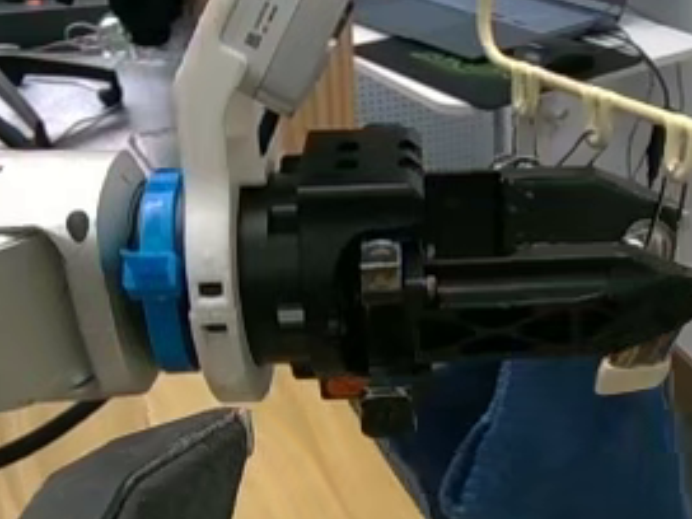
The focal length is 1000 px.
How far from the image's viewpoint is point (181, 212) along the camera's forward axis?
239 millimetres

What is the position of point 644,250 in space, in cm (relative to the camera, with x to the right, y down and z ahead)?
(7.2, -0.2, 23.2)

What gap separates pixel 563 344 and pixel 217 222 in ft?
0.28

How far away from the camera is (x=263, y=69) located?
0.22m

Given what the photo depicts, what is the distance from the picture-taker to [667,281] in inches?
8.86

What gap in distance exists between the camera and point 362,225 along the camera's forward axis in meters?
0.23

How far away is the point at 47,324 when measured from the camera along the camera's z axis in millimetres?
242

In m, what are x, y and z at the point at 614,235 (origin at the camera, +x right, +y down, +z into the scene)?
(0.070, -0.006, 0.254)

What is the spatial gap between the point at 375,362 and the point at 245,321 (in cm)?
3.1

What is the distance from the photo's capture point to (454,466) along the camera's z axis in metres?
0.34

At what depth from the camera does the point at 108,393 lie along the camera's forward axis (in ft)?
0.84

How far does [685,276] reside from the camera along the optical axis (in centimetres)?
22.6

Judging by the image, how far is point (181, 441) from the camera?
0.306 ft

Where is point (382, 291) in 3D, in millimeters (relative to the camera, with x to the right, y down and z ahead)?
(9, 7, 225)
